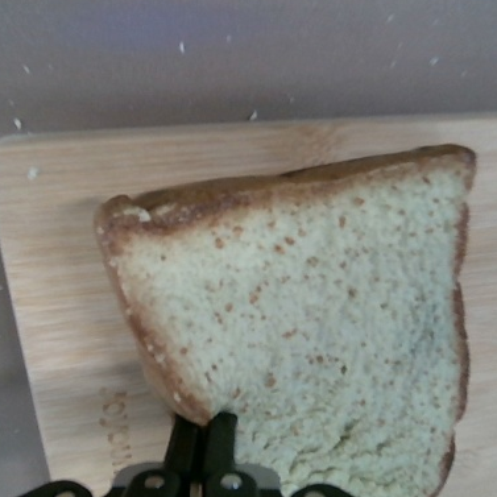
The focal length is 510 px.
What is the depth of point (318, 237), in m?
0.15
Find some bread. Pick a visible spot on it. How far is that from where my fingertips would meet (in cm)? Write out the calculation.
Where the fingertips would meet: pixel (208, 444), depth ≈ 16.4 cm
Bread: pixel (289, 299), depth ≈ 15.1 cm
Forward = object depth − fingertip depth = 15.1 − 16.4 = -1.3 cm
Right of the fingertips ≈ 2.5 cm
Down from the fingertips ≈ -4.8 cm
Straight-line distance = √(forward² + right² + down²) = √((-1.3)² + 2.5² + (-4.8)²) = 5.6 cm
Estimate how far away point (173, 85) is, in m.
0.16
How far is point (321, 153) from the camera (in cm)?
16.4
